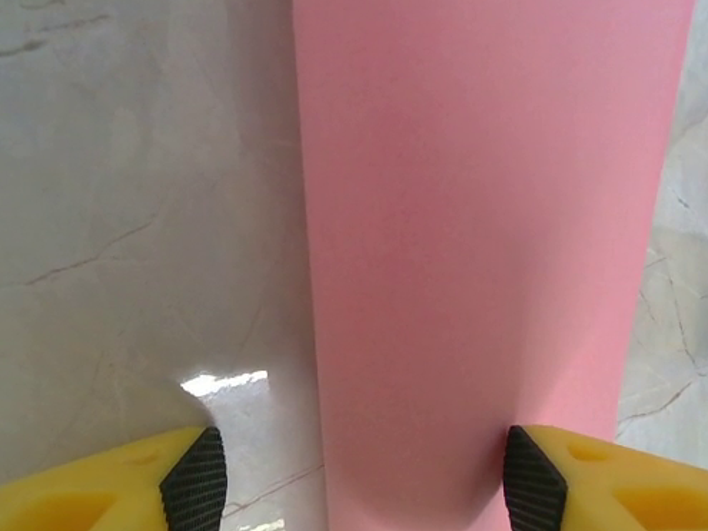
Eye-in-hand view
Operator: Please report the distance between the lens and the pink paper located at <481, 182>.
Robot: 9.4 cm
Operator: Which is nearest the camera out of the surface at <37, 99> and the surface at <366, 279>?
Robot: the surface at <37, 99>
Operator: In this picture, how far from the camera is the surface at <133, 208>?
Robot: 7.5 cm
